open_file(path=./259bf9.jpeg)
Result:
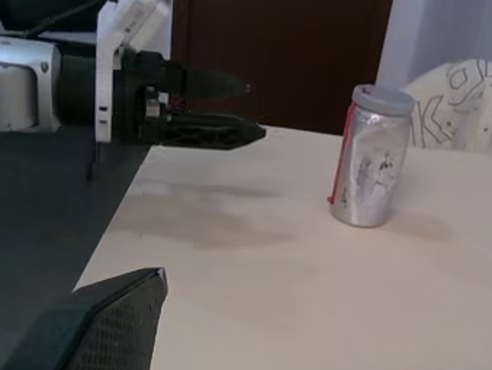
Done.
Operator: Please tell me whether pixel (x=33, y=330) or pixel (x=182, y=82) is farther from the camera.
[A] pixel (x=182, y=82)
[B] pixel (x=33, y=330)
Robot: A
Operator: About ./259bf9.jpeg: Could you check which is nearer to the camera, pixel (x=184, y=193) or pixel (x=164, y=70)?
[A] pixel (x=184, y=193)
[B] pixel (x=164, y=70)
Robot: B
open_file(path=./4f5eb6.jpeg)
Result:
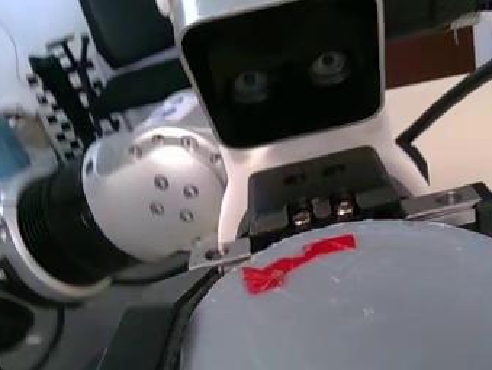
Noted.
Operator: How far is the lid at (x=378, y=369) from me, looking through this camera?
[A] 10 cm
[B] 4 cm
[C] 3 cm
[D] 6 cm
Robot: D
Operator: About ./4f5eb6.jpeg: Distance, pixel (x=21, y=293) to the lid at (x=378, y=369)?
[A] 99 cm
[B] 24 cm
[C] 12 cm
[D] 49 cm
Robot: B
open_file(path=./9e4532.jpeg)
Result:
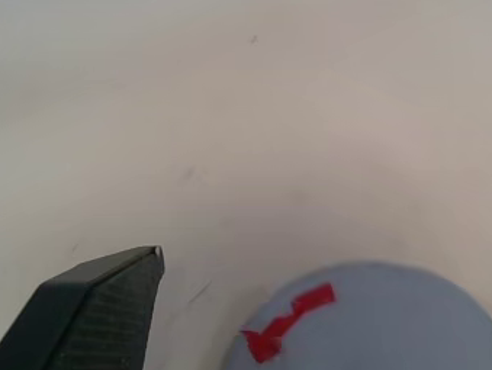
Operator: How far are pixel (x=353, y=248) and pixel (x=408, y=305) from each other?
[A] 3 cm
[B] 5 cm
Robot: A
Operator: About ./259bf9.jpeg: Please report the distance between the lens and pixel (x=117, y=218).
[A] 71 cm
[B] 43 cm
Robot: B
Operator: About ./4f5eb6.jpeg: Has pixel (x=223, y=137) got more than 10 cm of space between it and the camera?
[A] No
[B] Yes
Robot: B
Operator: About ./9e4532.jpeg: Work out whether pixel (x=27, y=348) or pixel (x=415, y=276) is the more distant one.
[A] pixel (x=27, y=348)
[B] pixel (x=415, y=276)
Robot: B
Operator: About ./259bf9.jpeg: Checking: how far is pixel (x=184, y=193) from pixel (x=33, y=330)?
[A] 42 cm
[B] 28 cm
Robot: A
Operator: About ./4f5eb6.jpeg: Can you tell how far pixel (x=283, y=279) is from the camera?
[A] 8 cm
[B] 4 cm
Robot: A
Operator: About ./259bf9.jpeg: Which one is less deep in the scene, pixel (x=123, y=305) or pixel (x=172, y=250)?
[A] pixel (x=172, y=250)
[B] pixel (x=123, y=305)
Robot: B
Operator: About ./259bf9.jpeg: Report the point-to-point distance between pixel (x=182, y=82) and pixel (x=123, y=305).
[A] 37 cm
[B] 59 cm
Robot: A
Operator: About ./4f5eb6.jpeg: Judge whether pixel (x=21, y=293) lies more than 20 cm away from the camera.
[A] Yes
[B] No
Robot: A
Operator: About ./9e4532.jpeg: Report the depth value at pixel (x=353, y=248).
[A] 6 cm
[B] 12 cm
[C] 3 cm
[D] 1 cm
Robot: B
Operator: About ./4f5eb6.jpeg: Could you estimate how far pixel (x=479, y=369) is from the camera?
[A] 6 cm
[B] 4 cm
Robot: A
